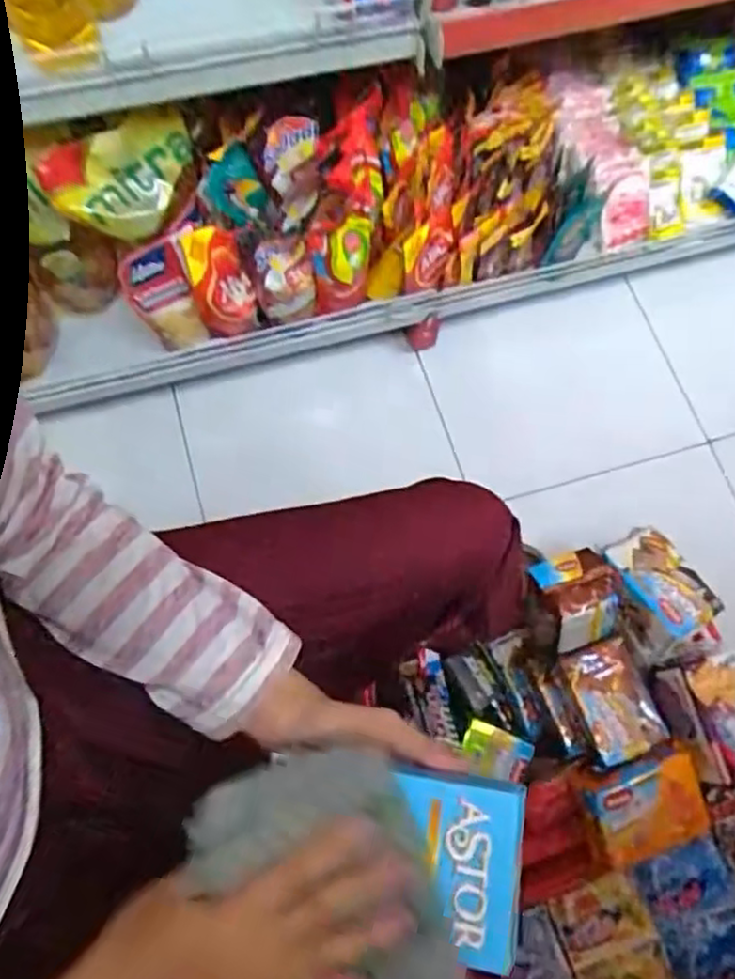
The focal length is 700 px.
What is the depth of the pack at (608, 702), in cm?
74.1
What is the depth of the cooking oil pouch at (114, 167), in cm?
83.9
